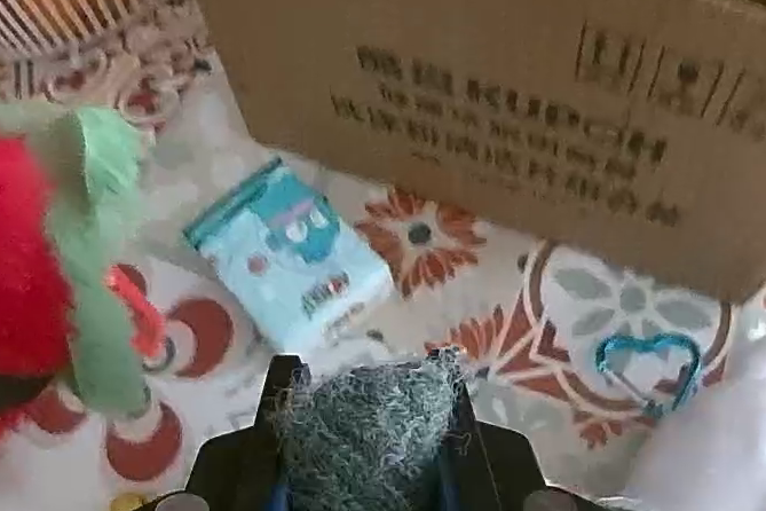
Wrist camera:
Query: open gripper how much for the small light blue printed packet located at x=289, y=258?
Result: Approximately 5.1 cm.
Query: Which of these two is further from the camera: the small blue heart-shaped clip located at x=648, y=367, the dark grey-green woolly soft toy located at x=372, y=468?
Result: The small blue heart-shaped clip is further away.
Query: How far into the scene is the small light blue printed packet located at x=289, y=258, counting from the camera?
Result: Somewhere near 26.4 cm.
